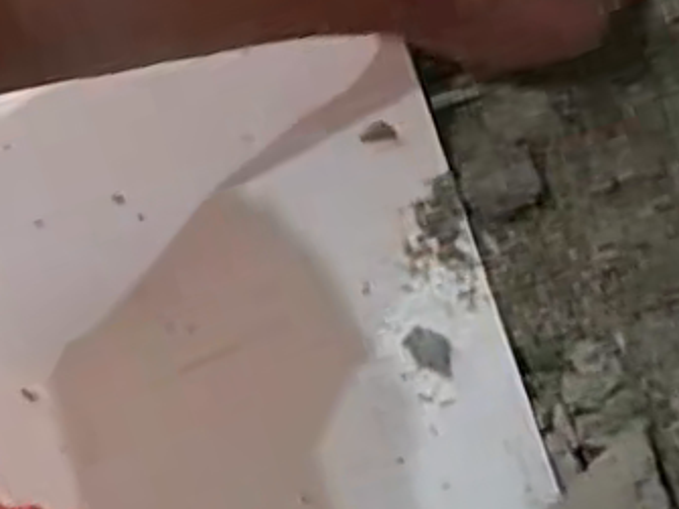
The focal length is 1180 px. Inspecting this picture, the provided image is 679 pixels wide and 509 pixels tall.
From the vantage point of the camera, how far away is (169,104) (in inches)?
19.42

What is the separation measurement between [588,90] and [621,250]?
0.229 feet

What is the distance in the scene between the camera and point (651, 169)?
19.52 inches

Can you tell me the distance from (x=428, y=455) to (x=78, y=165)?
188 millimetres

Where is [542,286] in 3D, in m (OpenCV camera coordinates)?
(0.083, 0.013, 0.480)

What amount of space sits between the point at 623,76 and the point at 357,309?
154mm

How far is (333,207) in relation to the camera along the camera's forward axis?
483 mm

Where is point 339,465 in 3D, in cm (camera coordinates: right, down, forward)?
(0.0, 8.2, 45.8)

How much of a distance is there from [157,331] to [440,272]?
0.117m

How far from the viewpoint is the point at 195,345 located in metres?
0.473

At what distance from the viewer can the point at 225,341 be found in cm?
47.3

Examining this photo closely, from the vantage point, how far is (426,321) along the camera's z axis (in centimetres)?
46.8

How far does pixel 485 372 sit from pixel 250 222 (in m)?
0.114

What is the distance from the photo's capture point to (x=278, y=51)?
0.492 metres

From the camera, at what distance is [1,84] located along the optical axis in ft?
1.197

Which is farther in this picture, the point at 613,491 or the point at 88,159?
the point at 88,159

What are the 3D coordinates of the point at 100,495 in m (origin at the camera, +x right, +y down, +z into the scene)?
(-0.092, 0.093, 0.454)

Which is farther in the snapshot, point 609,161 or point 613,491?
point 609,161

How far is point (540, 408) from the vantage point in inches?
18.24

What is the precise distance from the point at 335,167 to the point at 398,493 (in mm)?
135

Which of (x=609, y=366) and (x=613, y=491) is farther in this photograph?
(x=609, y=366)
